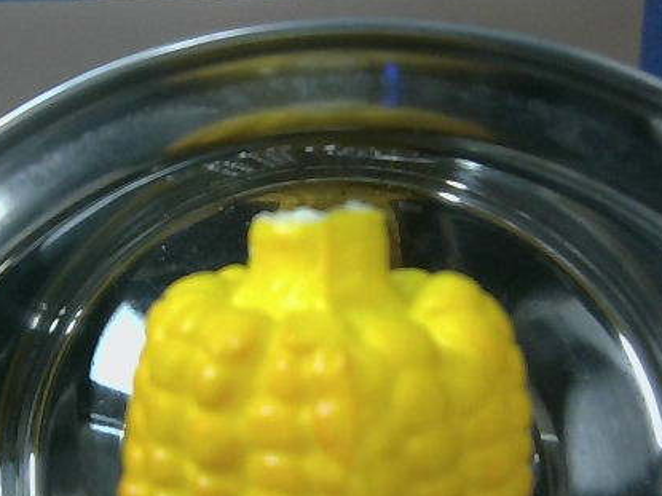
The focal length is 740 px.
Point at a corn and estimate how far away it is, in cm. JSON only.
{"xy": [327, 480], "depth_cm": 9.4}
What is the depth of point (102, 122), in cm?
13.9
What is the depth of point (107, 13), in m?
0.26
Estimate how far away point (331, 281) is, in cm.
10.3
